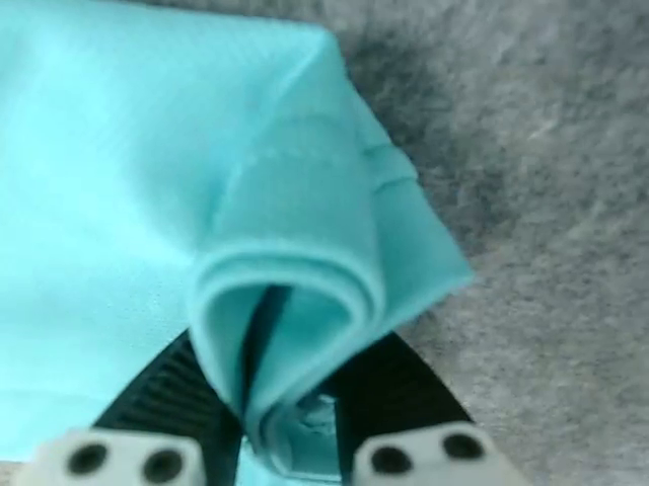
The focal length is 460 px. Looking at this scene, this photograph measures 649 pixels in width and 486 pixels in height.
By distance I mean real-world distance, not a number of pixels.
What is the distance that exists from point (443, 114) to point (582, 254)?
0.168 ft

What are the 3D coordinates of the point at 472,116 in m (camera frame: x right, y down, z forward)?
(0.029, -0.023, 0.087)

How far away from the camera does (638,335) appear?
12.7 cm

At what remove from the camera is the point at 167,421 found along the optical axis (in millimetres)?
84

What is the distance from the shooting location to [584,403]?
0.508 feet

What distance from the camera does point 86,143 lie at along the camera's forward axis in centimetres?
9.0

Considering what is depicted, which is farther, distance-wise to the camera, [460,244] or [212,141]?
[460,244]

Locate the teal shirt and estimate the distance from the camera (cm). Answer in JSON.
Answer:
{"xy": [133, 182], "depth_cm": 9.5}

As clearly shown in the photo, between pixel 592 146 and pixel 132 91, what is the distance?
0.283ft

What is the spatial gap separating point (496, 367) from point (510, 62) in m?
0.098

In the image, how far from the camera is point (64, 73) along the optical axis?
8.0 cm

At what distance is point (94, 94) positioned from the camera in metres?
0.083

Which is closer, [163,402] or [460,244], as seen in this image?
[163,402]

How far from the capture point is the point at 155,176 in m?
0.094

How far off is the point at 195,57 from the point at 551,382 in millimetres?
140

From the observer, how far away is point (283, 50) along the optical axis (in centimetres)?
7.7

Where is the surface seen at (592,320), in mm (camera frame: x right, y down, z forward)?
(73, 22, 124)

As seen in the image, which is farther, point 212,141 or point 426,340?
point 426,340
